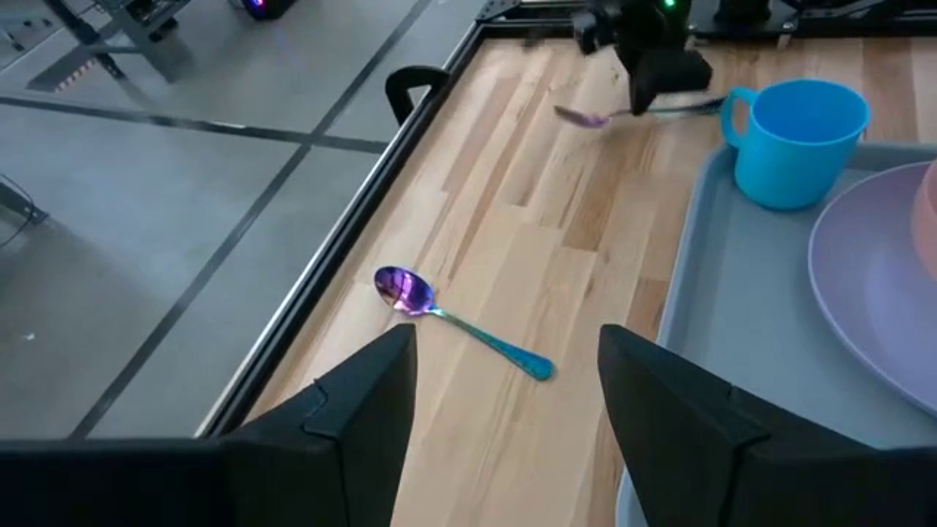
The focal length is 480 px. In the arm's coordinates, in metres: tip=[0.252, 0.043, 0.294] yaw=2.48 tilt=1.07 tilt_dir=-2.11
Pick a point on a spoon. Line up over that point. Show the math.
Spoon: at (404, 290)
Spot straight below the gripper: below the image
Error right in the image ≈ -0.137 m
Error up in the image ≈ 0.237 m
Image right, in the arm's axes = (cos(yaw), sin(yaw)) = (cos(2.48), sin(2.48)) = (-0.789, 0.614)
Image up, in the arm's axes = (-sin(yaw), cos(yaw)) = (-0.614, -0.789)
Move = error right × image right + error up × image up = -0.137 × (-0.789, 0.614) + 0.237 × (-0.614, -0.789) = (-0.037, -0.271) m
New position = tip + move = (0.252, 0.043) + (-0.037, -0.271) = (0.215, -0.228) m
Length of the move = √((-0.037)² + (-0.271)²) = 0.274 m
Already lined up (within 0.02 m)? 0.274 ≥ 0.02, so no
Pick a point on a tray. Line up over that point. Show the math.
Tray: at (743, 322)
Spot straight below the gripper: below the image
Error right in the image ≈ 0.162 m
Error up in the image ≈ 0.167 m
Image right, in the arm's axes = (cos(yaw), sin(yaw)) = (cos(2.48), sin(2.48)) = (-0.789, 0.614)
Image up, in the arm's axes = (-sin(yaw), cos(yaw)) = (-0.614, -0.789)
Move = error right × image right + error up × image up = 0.162 × (-0.789, 0.614) + 0.167 × (-0.614, -0.789) = (-0.230, -0.032) m
New position = tip + move = (0.252, 0.043) + (-0.230, -0.032) = (0.022, 0.011) m
Length of the move = √((-0.230)² + (-0.032)²) = 0.232 m
Already lined up (within 0.02 m)? 0.232 ≥ 0.02, so no
